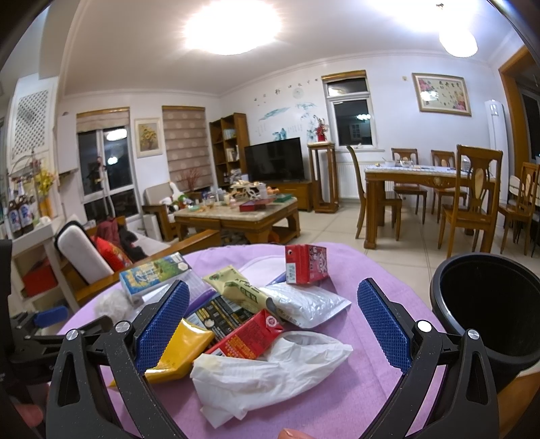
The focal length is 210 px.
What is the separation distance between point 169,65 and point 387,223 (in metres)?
4.075

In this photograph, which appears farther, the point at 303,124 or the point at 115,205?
the point at 303,124

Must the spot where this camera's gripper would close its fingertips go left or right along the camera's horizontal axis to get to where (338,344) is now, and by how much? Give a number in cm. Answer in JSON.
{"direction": "right", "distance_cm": 6.3}

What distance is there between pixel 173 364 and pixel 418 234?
261.7 centimetres

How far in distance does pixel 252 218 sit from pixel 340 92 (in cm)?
292.7

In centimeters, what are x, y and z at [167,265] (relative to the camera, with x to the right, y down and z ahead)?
(-16.6, 6.2, 30.4)

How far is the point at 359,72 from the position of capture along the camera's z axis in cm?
259.8

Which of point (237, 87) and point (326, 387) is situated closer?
point (326, 387)

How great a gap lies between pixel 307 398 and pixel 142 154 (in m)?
4.021

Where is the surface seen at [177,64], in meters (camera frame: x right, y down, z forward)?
(-1.513, -2.618, 2.369)

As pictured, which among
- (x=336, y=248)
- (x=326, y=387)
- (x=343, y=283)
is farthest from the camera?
(x=336, y=248)

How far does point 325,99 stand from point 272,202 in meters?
2.391

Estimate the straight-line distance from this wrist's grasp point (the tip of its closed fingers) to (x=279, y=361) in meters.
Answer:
0.076

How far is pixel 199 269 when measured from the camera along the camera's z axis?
0.396m

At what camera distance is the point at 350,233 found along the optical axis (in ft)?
7.763

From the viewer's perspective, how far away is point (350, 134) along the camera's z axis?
3.211m

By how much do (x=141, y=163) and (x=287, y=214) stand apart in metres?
2.816

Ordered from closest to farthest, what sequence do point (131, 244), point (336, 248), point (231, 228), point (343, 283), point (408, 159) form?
1. point (343, 283)
2. point (336, 248)
3. point (131, 244)
4. point (231, 228)
5. point (408, 159)

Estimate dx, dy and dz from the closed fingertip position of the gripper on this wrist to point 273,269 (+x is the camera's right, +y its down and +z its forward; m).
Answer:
(0.004, 0.042, 0.241)

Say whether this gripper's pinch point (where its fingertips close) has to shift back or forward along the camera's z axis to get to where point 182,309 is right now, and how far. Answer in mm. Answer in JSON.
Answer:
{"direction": "back", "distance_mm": 34}

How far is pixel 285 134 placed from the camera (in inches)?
147.53

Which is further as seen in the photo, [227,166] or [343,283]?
[227,166]

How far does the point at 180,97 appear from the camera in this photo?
347.6 cm

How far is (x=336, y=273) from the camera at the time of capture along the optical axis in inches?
12.78

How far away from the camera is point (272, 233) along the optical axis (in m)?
2.141

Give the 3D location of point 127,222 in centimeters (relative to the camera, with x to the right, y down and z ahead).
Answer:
(-243.1, -6.8, 295.5)

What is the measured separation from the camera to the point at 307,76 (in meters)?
3.102
